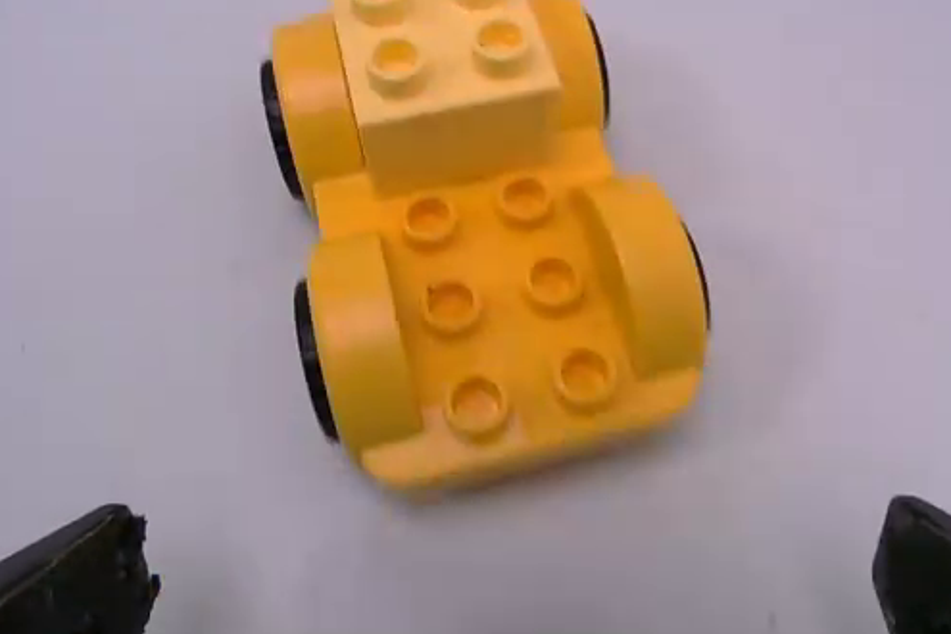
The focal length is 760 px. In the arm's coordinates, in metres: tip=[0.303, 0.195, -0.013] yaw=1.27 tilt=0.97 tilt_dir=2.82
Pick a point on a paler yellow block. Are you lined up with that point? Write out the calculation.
Paler yellow block: pixel (446, 48)
Where the gripper would land if lowered straight down: (506, 574)
Offset right in the image ≈ -0.010 m
Offset up in the image ≈ 0.071 m
Image right, in the arm's axes = (cos(yaw), sin(yaw)) = (cos(1.27), sin(1.27)) = (0.296, 0.955)
Image up, in the arm's axes = (-sin(yaw), cos(yaw)) = (-0.955, 0.296)
Move = offset right × image right + offset up × image up = -0.010 × (0.296, 0.955) + 0.071 × (-0.955, 0.296) = (-0.071, 0.011) m
Goal = tip + move = (0.303, 0.195) + (-0.071, 0.011) = (0.232, 0.206) m
Distance to move = √((-0.071)² + 0.011²) = 0.072 m
Lined up (within 0.02 m)? 0.072 ≥ 0.02, so no
